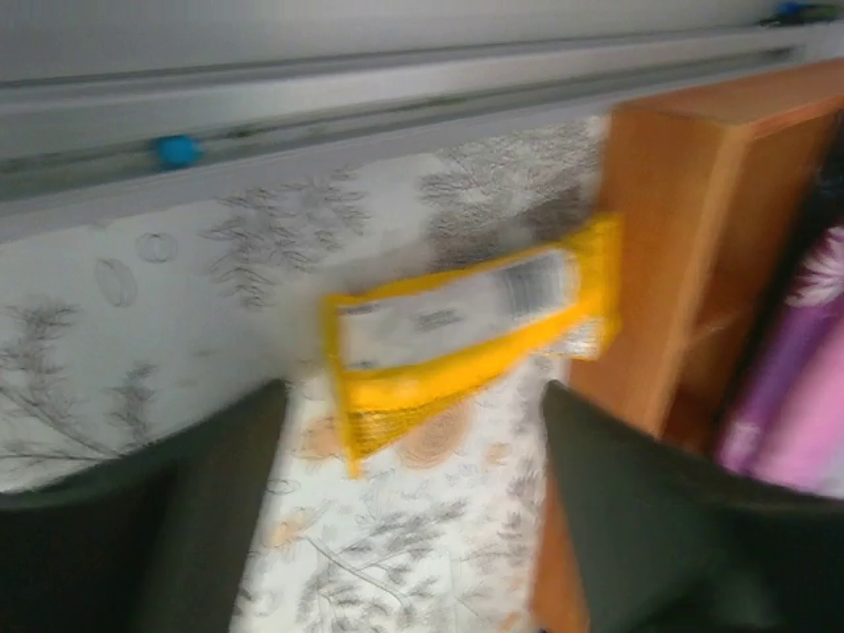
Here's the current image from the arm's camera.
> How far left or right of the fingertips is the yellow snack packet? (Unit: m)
right: 0.001 meters
